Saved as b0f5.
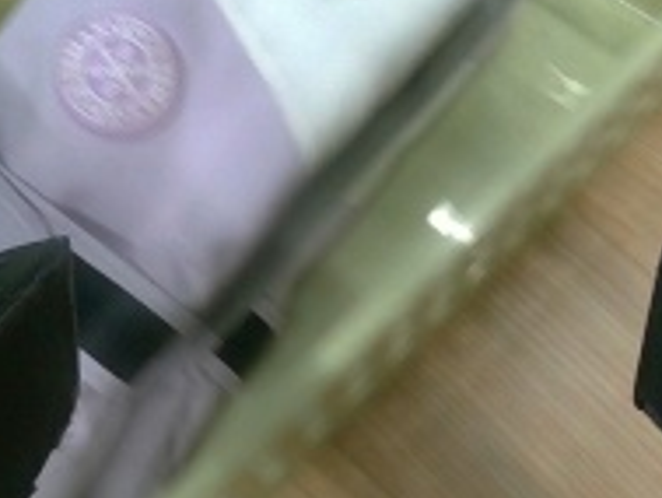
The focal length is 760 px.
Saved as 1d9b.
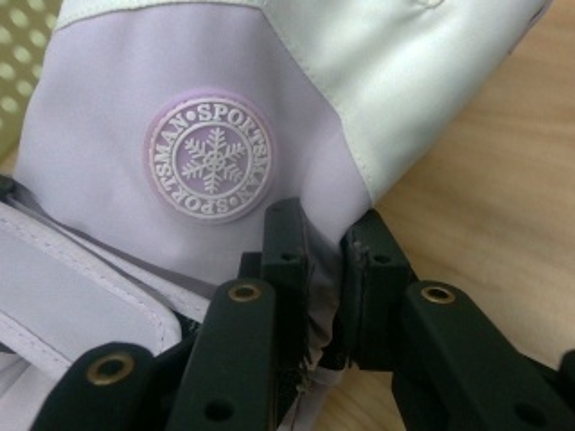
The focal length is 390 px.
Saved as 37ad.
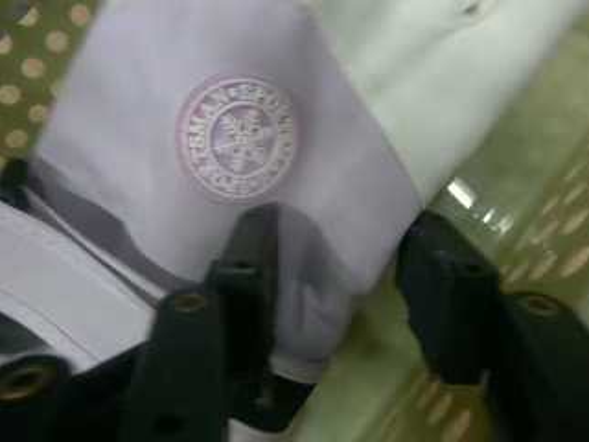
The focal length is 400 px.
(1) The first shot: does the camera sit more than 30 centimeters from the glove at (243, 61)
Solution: nope
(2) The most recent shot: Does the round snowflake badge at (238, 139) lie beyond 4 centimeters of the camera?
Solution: yep
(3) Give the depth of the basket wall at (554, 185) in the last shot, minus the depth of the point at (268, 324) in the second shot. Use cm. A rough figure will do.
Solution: 9 centimeters
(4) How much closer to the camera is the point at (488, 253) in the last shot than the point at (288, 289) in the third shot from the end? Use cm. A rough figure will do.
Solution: 7 centimeters
